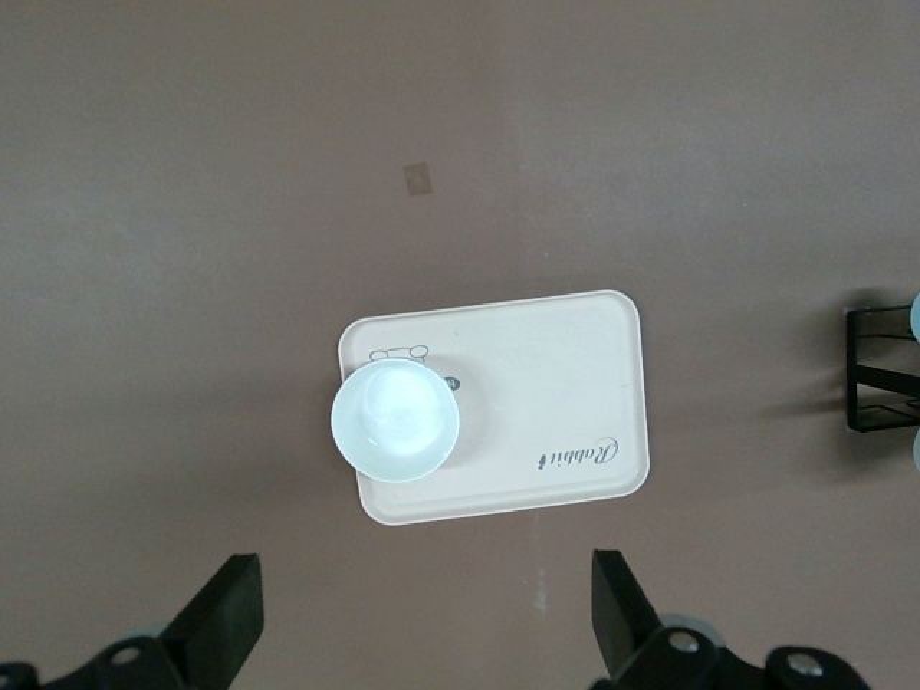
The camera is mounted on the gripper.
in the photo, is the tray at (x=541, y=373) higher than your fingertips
Yes.

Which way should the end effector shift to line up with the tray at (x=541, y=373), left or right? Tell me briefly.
Right!

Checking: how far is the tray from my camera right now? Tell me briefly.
Its depth is about 58 centimetres.

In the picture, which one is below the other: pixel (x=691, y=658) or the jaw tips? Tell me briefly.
In the picture, pixel (x=691, y=658) is below the jaw tips.

